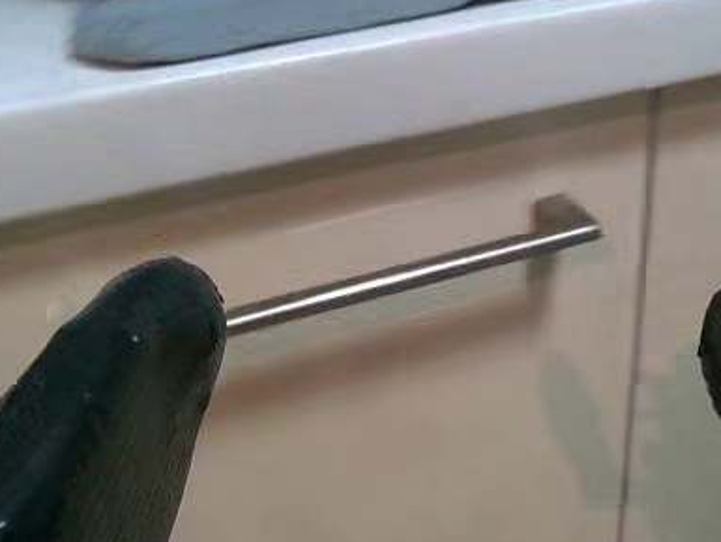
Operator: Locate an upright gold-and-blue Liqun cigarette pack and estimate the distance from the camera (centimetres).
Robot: upright gold-and-blue Liqun cigarette pack not found
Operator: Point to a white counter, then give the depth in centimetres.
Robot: 369,64, 24.6 centimeters
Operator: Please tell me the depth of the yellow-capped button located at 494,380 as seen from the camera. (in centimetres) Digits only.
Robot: not in view
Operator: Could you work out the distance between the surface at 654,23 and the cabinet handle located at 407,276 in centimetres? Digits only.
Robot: 12.9
